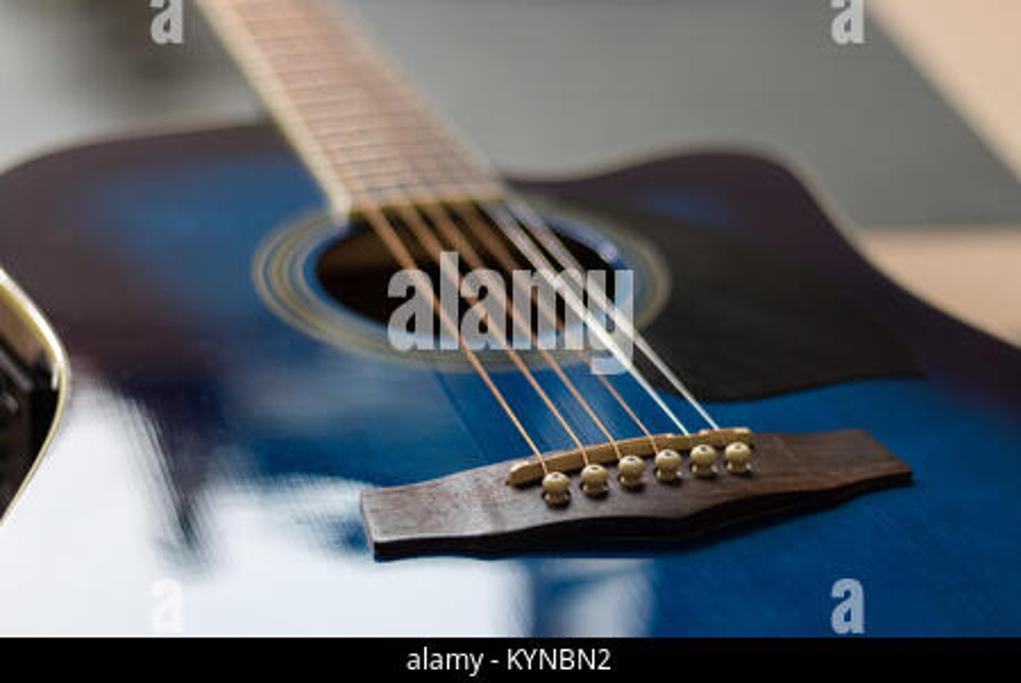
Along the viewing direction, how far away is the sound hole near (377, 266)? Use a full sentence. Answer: From the viewpoint of this photo, the sound hole near (377, 266) is 0.735 m away.
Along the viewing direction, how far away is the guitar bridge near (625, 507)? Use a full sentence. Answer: From the viewpoint of this photo, the guitar bridge near (625, 507) is 0.583 m away.
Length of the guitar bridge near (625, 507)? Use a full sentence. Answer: The longest side of the guitar bridge near (625, 507) is approximately 0.153 m.
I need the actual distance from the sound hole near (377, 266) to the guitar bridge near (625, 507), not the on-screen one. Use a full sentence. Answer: The real-world distance between the sound hole near (377, 266) and the guitar bridge near (625, 507) is approximately 0.186 m.
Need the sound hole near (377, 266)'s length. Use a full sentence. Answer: The actual length of the sound hole near (377, 266) is close to 0.105 m.
